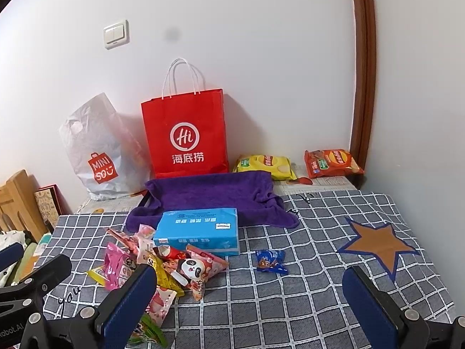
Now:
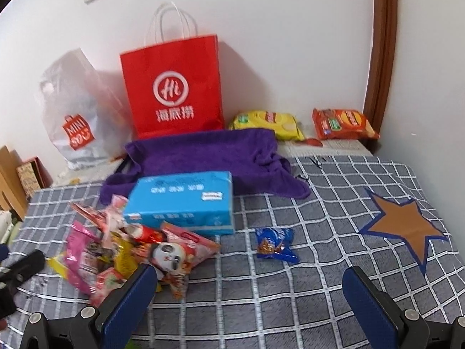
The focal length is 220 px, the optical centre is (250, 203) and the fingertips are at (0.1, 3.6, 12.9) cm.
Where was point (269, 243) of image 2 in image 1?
[266, 260]
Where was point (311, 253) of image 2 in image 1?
[298, 267]
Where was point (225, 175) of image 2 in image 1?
[231, 211]
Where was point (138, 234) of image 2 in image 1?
[167, 253]
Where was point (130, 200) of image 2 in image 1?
[158, 228]
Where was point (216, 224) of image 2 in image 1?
[225, 247]
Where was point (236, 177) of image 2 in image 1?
[240, 212]
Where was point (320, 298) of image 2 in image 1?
[304, 298]
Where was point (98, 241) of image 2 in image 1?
[133, 258]
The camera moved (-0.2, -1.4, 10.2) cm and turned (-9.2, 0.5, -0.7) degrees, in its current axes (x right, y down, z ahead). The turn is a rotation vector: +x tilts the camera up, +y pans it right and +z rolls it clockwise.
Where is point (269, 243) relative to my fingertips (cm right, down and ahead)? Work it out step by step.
In image 1: (266, 260)
Lens distortion: small
With the camera's turn undone = (266, 260) rotated by (9.2, -0.5, 0.7) degrees = (263, 224)
Shift in y = 224 - 243 = -19 px
Pixels from centre = 224 - 203 = 21 px
Depth = (focal length × move down - pixels from centre × move ahead) / shift = (220 × (-1.4) - 21 × 10.2) / (-19) = (-308 - 214.2) / (-19) = -522.2 / (-19) = 27.5 cm
Right of the camera = (x - centre x) × depth / focal length = (269 - 250) × 27.5 / 220 = 2.4 cm
Down from the camera = (y - centre y) × depth / focal length = (243 - 203) × 27.5 / 220 = 5.0 cm
From the fingertips = (right, down, depth) - fingertips = (2.4, 5.0, 27.5) - (0.1, 3.6, 12.9) = (2.3, 1.4, 14.6) cm
Between the fingers? no
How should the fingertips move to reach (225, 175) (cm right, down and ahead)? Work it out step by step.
In image 1: (231, 211)
Lens distortion: small
With the camera's turn undone = (231, 211) rotated by (9.2, -0.5, 0.7) degrees = (229, 175)
Shift in x = 229 - 225 = 4 px, too small to triangulate
Estimated depth ≈ 32.6 cm
Right of the camera ≈ -3.9 cm
Down from the camera ≈ -4.2 cm
From the fingertips = (right, down, depth) - fingertips = (-3.9, -4.2, 32.6) - (0.1, 3.6, 12.9) = (-4.0, -7.8, 19.7) cm
Between the fingers? no
